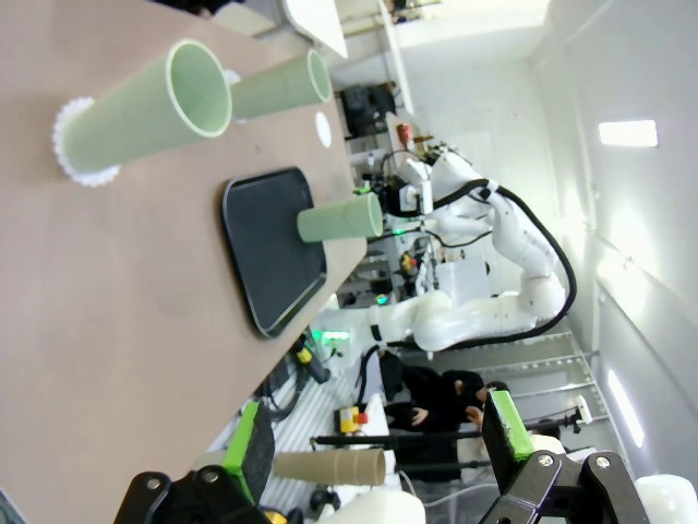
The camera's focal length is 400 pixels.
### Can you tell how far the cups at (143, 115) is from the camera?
10.4 inches

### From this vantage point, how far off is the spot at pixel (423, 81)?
192.2 inches

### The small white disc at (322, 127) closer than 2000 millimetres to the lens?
yep

